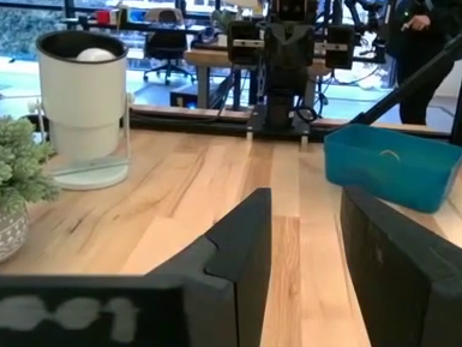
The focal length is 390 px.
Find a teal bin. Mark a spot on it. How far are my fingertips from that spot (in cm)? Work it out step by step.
Where the fingertips would meet: at (311, 205), depth: about 11.0 cm
Teal bin: at (401, 165), depth: about 52.1 cm
Ahead = object depth - fingertip depth = 52.1 - 11.0 = 41.1 cm
Right of the fingertips: about 16.0 cm
Down from the fingertips: about 1.8 cm
Total distance = sqrt(ahead^2 + right^2 + down^2) = sqrt(41.1^2 + 16.0^2 + 1.8^2) = 44.1 cm
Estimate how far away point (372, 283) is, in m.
0.082
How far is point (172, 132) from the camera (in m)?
0.777
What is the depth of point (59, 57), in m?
0.453
